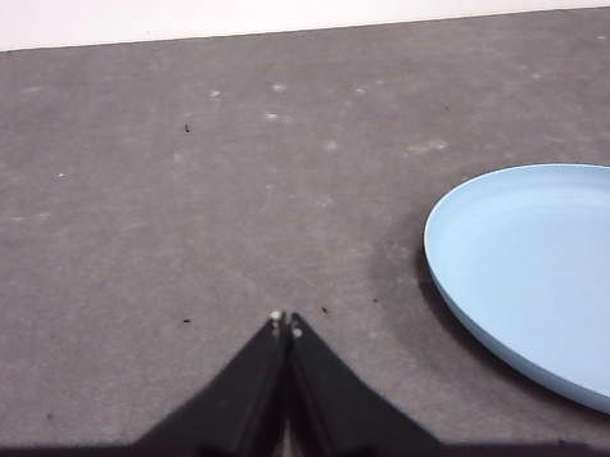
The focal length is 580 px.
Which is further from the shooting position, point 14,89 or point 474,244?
point 14,89

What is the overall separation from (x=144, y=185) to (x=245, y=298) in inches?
5.94

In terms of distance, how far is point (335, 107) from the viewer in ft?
1.77

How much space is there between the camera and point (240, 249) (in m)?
0.35

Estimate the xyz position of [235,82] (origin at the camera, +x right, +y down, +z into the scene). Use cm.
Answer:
(-7.1, -15.0, 59.4)

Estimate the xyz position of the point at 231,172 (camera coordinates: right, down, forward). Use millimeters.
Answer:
(-55, -42, 437)

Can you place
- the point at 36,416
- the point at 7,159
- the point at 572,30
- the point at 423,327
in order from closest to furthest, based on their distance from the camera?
1. the point at 36,416
2. the point at 423,327
3. the point at 7,159
4. the point at 572,30

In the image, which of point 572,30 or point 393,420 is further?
point 572,30

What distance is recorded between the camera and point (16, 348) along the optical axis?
0.948ft

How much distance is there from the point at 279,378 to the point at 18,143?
1.490 feet

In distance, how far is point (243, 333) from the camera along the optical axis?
29.7 centimetres

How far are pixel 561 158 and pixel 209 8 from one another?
46.3 cm

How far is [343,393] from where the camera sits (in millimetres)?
93

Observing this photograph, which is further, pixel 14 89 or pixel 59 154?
pixel 14 89

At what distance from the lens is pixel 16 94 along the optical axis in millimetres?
575

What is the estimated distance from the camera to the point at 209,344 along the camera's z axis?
29.1 cm

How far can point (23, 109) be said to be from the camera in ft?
1.78

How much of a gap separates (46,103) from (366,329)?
16.36 inches

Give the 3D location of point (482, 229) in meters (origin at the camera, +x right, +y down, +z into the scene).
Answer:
(0.107, 0.000, 0.356)

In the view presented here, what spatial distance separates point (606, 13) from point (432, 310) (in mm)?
661

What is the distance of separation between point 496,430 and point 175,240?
0.21 meters

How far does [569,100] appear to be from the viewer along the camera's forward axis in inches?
21.39

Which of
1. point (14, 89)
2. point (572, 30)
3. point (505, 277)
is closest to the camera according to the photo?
point (505, 277)
